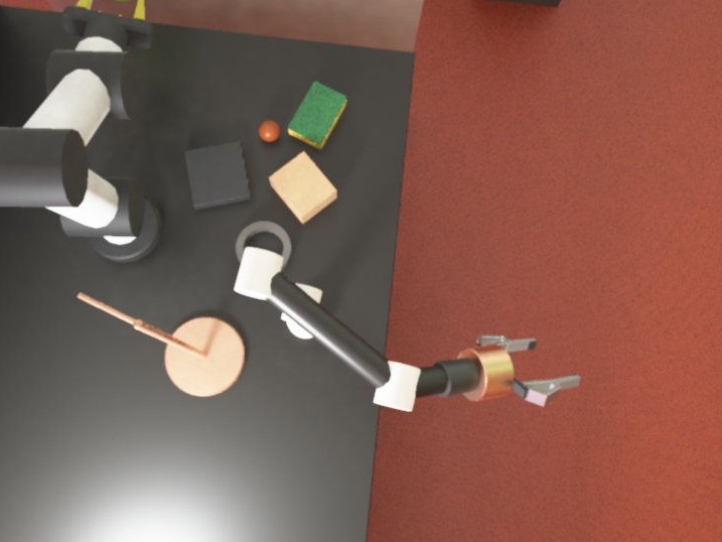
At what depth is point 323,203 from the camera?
1.45 m

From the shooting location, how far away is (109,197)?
4.031 ft

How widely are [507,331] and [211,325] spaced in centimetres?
99.4

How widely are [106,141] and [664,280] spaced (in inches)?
61.05

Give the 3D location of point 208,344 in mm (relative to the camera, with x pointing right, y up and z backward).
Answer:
(-284, -138, -1415)

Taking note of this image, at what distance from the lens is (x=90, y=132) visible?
3.666 ft

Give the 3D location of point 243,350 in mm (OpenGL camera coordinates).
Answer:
(-218, -149, -1417)

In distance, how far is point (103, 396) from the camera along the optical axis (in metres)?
1.41

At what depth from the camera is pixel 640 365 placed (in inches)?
83.66

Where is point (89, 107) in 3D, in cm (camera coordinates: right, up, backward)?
(-39.7, 23.9, -112.0)

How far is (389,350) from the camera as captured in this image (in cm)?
211.1

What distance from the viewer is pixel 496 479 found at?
6.737ft

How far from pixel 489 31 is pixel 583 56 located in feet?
0.96

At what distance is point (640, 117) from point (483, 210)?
1.837 ft

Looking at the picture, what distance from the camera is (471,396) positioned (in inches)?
44.40

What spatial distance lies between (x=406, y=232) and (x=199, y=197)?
2.771ft

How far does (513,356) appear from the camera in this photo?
6.952 ft
